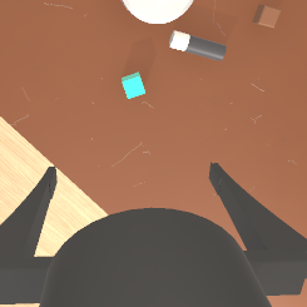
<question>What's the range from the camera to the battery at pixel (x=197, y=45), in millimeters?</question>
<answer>I'd say 394 mm.</answer>
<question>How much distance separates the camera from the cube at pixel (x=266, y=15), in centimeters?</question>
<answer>Depth: 38.7 cm.</answer>
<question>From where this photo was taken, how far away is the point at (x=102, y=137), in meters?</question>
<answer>Approximately 0.457 m.</answer>
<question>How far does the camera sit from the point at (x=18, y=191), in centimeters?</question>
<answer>Close to 127.6 cm.</answer>
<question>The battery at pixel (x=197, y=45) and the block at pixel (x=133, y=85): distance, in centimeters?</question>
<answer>Approximately 9.4 cm.</answer>
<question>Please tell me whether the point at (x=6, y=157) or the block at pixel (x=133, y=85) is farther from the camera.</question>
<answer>It's the point at (x=6, y=157).</answer>
